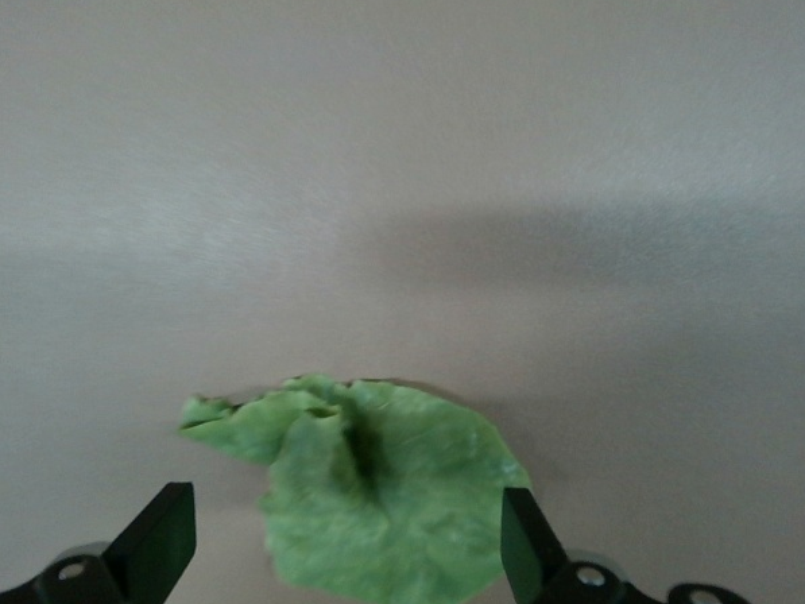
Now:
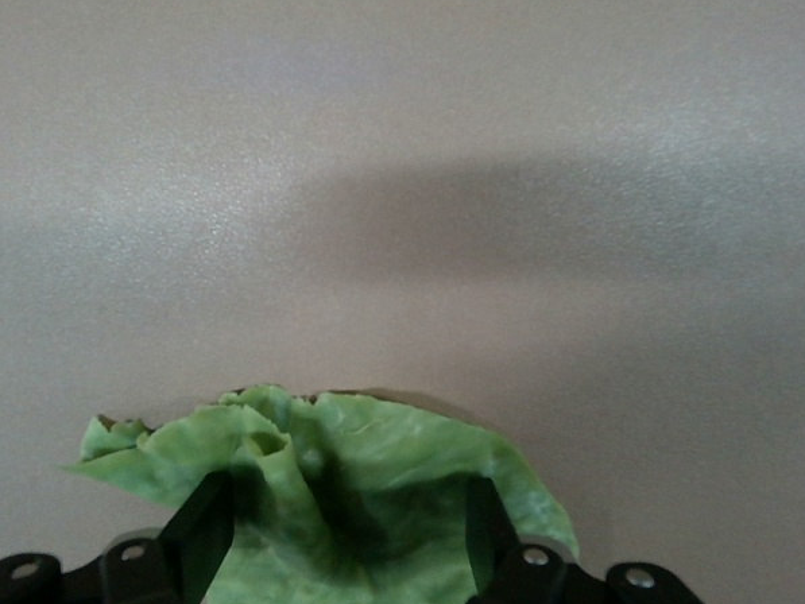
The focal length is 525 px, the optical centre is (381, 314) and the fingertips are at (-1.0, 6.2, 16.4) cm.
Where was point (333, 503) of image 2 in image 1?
[361, 457]
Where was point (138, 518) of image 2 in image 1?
[218, 469]
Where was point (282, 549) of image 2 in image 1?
[322, 493]
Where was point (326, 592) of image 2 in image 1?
[354, 523]
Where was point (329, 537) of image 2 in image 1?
[359, 482]
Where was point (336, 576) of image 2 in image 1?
[362, 511]
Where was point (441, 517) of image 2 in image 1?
[438, 470]
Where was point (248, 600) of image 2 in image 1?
[295, 530]
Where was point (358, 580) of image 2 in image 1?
[378, 514]
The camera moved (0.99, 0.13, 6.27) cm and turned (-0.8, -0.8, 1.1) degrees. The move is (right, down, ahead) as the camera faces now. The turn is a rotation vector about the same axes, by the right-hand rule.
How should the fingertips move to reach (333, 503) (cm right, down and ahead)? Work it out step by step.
Same point in image 1: (361, 457)
Lens distortion: small
Corrected for the turn = (361, 457) rotated by (0.8, 0.8, -1.1) degrees = (371, 449)
Shift in y = 449 - 503 = -54 px
Pixels from centre = 449 - 314 = 135 px
Depth = (focal length · move down - pixels from centre · move ahead) / shift = (525 · 0.13 - 135 · 6.27) / (-54) = (68.25 - 846.45) / (-54) = -778.2 / (-54) = 14.4 cm
Right of the camera = (x - centre x) · depth / focal length = (333 - 381) · 14.4 / 525 = -1.3 cm
Down from the camera = (y - centre y) · depth / focal length = (503 - 314) · 14.4 / 525 = 5.2 cm
Offset = (right, down, depth) - fingertips = (-1.3, 5.2, 14.4) - (-1.0, 6.2, 16.4) = (-0.3, -1.0, -2.0) cm
Between the fingers? maybe
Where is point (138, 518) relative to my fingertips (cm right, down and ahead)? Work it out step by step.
Same point in image 1: (218, 469)
Lens distortion: small
Corrected for the turn = (218, 469) rotated by (0.8, 0.8, -1.1) degrees = (230, 463)
Shift in x = 230 - 138 = 92 px
Pixels from centre = 230 - 381 = -151 px
Depth = (focal length · move right - pixels from centre · move ahead) / shift = (525 · 0.99 - (-151) · 6.27) / 92 = (519.75 - (-946.77)) / 92 = 1466.52 / 92 = 15.9 cm
Right of the camera = (x - centre x) · depth / focal length = (138 - 381) · 15.9 / 525 = -7.4 cm
Down from the camera = (y - centre y) · depth / focal length = (518 - 314) · 15.9 / 525 = 6.2 cm
Offset = (right, down, depth) - fingertips = (-7.4, 6.2, 15.9) - (-1.0, 6.2, 16.4) = (-6.4, 0.0, -0.5) cm
Between the fingers? no
